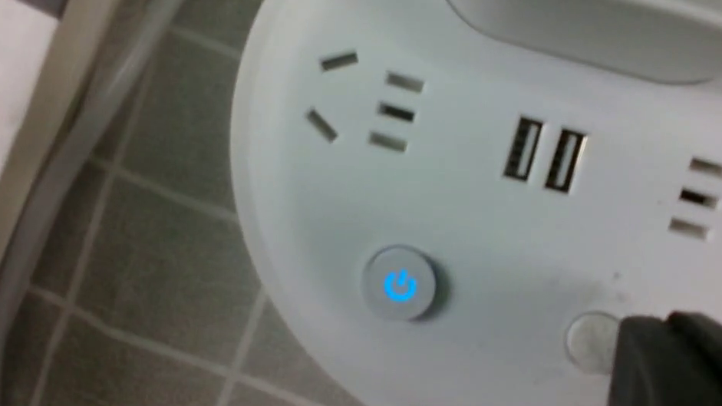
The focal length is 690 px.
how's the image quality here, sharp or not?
It's a bit soft and blurry, with fairly dim lighting.

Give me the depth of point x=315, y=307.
approximately 15.9 cm

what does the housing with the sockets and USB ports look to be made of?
smooth plastic

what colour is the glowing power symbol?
bright blue

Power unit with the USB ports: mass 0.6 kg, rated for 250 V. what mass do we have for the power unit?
0.6 kg

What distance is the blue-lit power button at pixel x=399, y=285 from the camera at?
approximately 15.3 cm

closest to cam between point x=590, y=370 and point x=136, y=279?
point x=590, y=370

